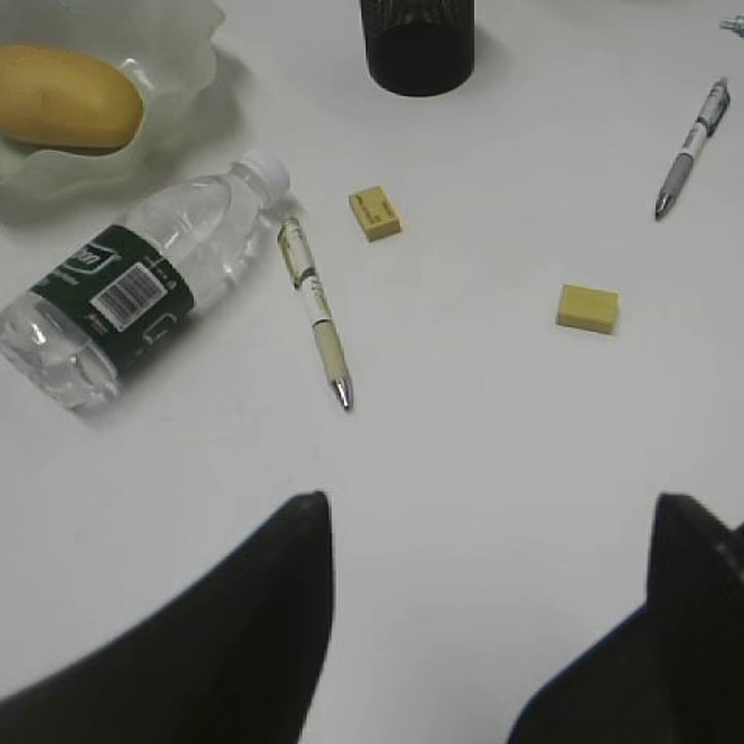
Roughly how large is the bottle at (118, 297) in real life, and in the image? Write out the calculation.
Physical span ≈ 17.4 cm
Edges: (31, 380), (269, 155)
Span in the image = √((269 − 31)² + (380 − 155)²) = 328 px
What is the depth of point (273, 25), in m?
0.586
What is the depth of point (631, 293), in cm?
43.3
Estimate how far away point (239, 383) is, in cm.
40.1
